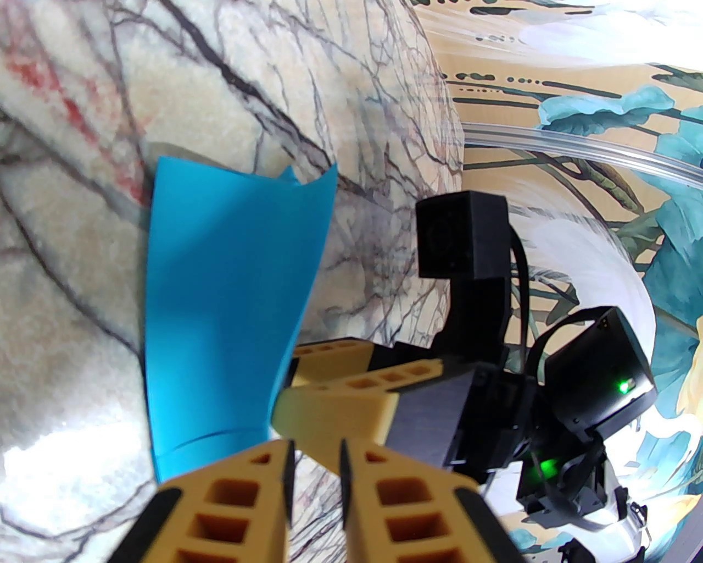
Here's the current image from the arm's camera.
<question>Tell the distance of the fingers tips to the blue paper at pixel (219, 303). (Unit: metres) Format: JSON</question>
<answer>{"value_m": 0.06}</answer>
